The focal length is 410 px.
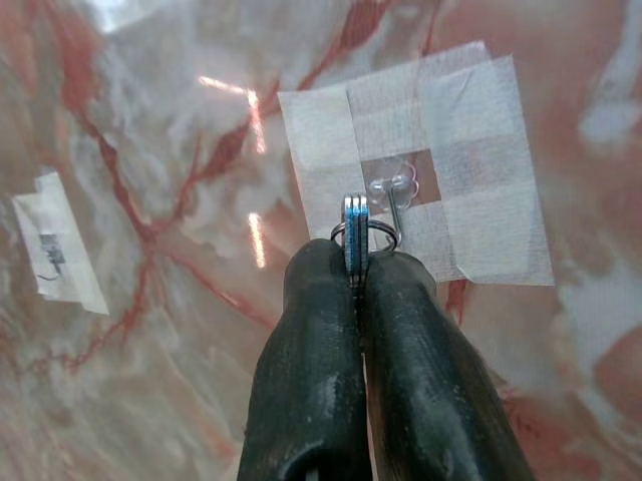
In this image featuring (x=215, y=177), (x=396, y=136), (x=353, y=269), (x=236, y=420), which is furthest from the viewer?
(x=236, y=420)

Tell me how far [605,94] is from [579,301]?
0.243 feet

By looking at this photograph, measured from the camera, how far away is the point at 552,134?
144 millimetres

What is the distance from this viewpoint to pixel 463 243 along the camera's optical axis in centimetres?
16.7

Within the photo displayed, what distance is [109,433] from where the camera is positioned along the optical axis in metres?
0.359

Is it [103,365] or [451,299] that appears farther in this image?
[103,365]

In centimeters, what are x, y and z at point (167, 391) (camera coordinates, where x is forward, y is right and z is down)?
(29.8, -11.9, 11.2)

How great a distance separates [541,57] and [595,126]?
0.030m

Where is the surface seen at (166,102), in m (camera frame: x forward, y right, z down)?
(0.228, -0.091, -0.077)

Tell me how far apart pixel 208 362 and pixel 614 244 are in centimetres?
23.2

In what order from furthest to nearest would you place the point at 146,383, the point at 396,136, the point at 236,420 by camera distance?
the point at 146,383, the point at 236,420, the point at 396,136

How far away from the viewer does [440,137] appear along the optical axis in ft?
0.530

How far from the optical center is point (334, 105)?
17.9 centimetres

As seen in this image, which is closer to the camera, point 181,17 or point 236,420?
point 181,17

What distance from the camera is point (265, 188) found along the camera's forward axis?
0.684ft

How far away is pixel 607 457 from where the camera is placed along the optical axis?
0.535ft

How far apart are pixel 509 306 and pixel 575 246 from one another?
0.034 metres

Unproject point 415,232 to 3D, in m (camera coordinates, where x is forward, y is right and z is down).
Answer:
(0.176, 0.038, -0.003)

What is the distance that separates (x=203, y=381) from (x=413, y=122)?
21.7 centimetres

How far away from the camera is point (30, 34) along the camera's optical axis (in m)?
0.272

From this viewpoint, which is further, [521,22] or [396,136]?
[396,136]

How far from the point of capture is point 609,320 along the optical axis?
15.0 cm

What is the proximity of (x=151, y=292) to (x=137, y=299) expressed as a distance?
1.8cm
